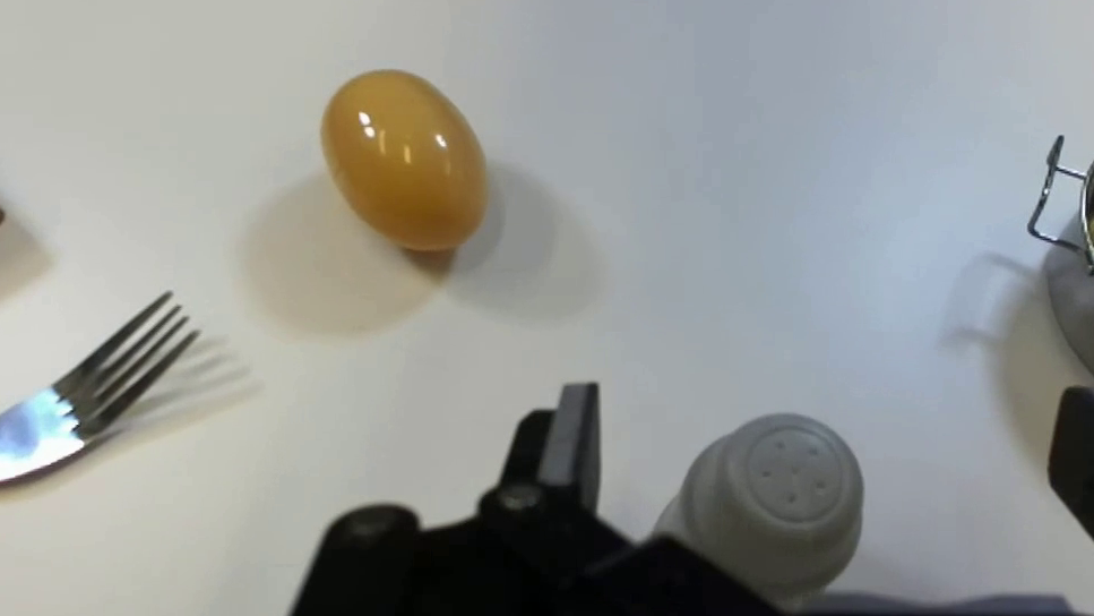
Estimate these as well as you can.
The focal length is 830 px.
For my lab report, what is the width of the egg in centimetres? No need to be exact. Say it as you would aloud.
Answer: Six centimetres
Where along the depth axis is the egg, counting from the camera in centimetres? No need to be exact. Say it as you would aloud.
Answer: Twenty-three centimetres
